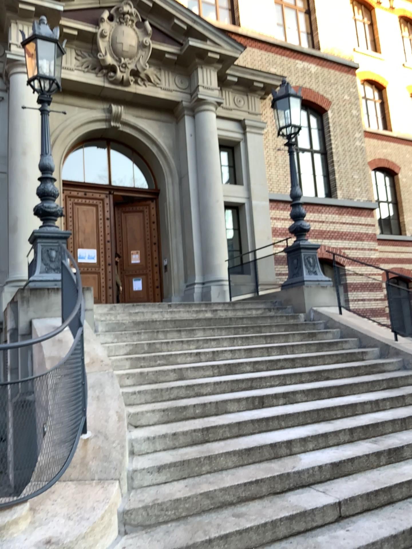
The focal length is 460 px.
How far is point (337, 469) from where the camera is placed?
11.8ft

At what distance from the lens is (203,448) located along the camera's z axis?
3533 millimetres

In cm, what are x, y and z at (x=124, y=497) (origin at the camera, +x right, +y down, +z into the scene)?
(-52, 147, 294)

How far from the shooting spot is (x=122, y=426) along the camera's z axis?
3.49 m

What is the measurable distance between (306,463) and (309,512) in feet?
1.63

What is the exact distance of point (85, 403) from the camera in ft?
12.2

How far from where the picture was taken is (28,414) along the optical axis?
8.77 ft

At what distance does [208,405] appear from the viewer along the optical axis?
4.30m

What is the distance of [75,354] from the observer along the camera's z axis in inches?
132

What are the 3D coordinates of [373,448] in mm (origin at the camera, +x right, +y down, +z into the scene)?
(1412, 1508, 3836)

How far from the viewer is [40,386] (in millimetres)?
2729

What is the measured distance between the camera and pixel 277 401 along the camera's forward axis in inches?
179

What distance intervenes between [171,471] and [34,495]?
980 mm

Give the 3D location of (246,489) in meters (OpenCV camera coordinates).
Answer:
(0.29, 1.54, 3.19)
